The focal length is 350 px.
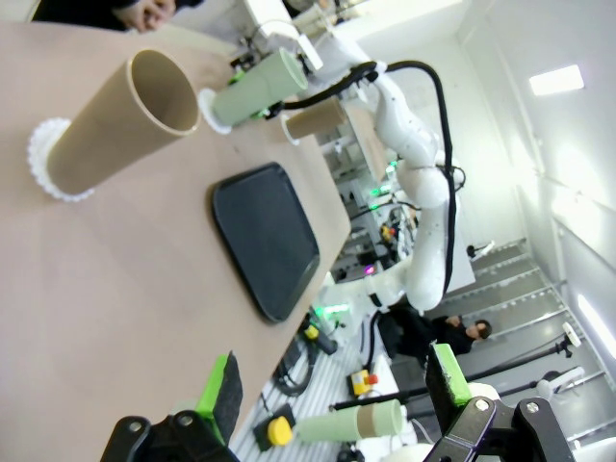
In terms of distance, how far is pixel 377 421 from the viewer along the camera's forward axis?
2.327 ft

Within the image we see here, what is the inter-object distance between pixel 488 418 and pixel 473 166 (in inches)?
196.15

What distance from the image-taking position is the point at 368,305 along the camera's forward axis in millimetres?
1134

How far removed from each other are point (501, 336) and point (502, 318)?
0.301 metres

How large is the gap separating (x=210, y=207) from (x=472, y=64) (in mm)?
4878

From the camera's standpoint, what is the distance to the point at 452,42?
159.29 inches

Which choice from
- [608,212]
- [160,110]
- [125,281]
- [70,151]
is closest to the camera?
[70,151]

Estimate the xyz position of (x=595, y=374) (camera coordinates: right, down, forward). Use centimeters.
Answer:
(312.3, 150.5, 265.0)

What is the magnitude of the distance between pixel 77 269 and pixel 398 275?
36.60 inches

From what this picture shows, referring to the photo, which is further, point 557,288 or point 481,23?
point 557,288

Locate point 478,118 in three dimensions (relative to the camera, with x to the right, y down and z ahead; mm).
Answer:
(2345, -1615, 4239)

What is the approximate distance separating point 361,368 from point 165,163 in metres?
1.104

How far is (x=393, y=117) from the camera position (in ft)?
2.384

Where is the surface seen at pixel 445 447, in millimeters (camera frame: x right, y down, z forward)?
(34, 52, 70)

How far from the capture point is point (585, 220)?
2.973 metres

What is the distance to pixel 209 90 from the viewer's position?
0.624 meters

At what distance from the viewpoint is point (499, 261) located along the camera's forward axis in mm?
4740

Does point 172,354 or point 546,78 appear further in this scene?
point 546,78

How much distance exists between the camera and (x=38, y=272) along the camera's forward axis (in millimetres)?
250

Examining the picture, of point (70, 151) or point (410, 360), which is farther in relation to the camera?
point (410, 360)

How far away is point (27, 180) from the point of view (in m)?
0.257

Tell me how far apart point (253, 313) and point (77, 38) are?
1.612 ft

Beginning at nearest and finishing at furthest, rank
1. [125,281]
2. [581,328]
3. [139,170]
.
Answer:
1. [125,281]
2. [139,170]
3. [581,328]
